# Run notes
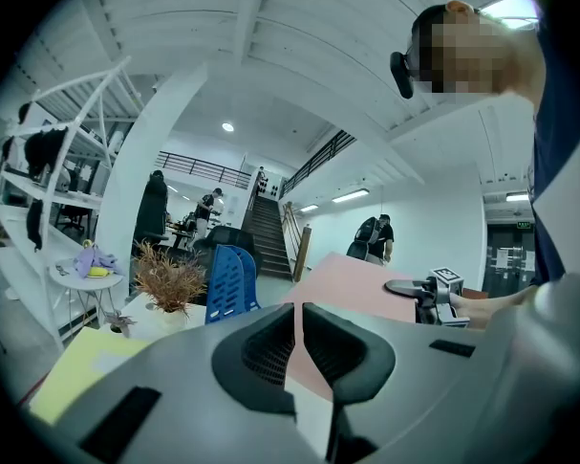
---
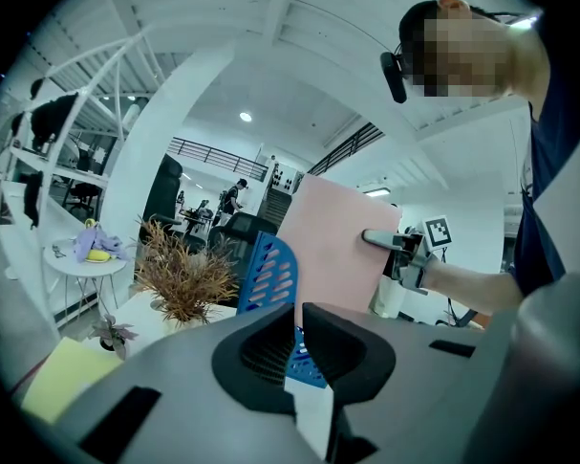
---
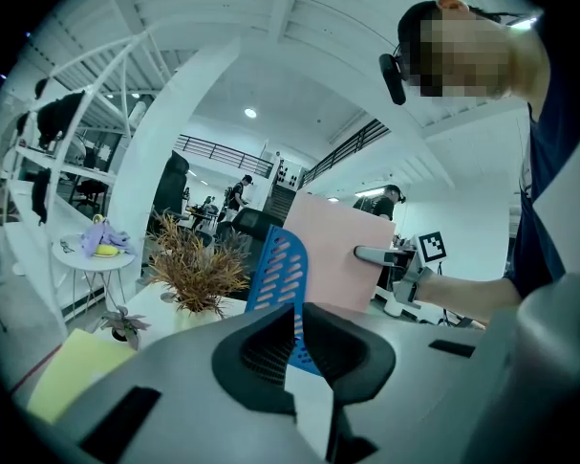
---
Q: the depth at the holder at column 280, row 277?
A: 0.29 m.
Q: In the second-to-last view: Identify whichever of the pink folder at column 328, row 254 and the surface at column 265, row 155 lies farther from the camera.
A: The surface at column 265, row 155.
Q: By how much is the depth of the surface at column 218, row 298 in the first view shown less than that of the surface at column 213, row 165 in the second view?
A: 4.61 m.
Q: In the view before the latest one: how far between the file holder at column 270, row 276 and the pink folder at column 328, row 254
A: 0.12 m.
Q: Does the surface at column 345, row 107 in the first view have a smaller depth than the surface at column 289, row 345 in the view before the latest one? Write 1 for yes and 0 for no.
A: 0
